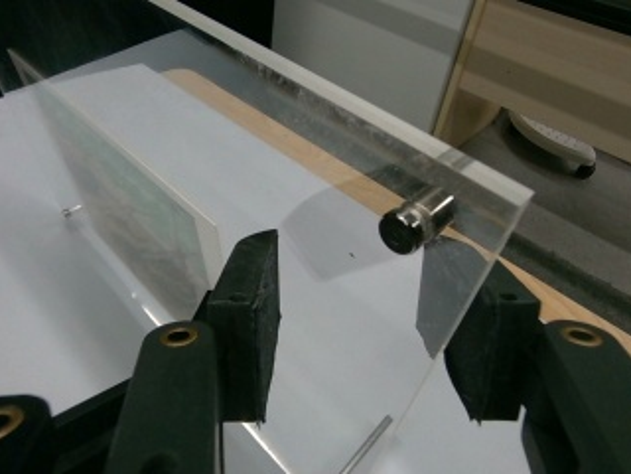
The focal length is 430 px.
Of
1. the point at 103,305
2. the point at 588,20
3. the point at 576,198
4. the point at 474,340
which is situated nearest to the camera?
the point at 474,340

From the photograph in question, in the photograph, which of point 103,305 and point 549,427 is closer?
point 549,427

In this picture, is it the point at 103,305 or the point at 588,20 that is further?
the point at 588,20

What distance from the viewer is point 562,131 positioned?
1.204m

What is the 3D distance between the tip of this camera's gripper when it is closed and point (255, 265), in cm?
3.5

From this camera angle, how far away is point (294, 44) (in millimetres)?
1658

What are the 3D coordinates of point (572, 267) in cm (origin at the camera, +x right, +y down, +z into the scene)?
(77.0, 9.2, 127.1)

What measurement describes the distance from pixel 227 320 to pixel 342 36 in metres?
1.605

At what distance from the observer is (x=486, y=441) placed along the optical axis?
273 millimetres

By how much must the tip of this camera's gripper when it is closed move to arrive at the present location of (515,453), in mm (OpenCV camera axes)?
(118, 131, 157)

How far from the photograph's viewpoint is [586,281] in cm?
123.3

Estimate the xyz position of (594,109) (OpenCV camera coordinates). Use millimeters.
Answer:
(738, -336, 1119)

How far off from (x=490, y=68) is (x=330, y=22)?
585mm

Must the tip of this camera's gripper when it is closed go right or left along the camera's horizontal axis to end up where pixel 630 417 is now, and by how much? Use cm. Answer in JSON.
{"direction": "right", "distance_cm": 2.9}

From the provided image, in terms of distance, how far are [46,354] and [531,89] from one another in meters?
1.314

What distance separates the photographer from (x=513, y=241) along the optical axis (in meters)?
1.327

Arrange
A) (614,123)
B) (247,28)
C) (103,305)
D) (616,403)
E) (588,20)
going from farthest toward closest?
(247,28)
(614,123)
(588,20)
(103,305)
(616,403)

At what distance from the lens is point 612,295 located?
1205 millimetres

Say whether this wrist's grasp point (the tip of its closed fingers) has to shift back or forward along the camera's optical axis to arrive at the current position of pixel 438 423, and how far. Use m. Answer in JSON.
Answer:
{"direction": "forward", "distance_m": 0.166}

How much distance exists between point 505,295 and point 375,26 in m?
1.507

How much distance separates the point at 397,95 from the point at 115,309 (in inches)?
53.40

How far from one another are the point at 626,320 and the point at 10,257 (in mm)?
1367

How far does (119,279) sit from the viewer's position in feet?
1.101

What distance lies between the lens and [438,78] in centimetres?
134.8

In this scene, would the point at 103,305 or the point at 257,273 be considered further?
the point at 103,305

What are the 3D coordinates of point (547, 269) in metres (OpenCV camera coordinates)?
(0.683, 0.096, 1.254)

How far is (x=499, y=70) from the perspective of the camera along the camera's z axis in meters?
1.242
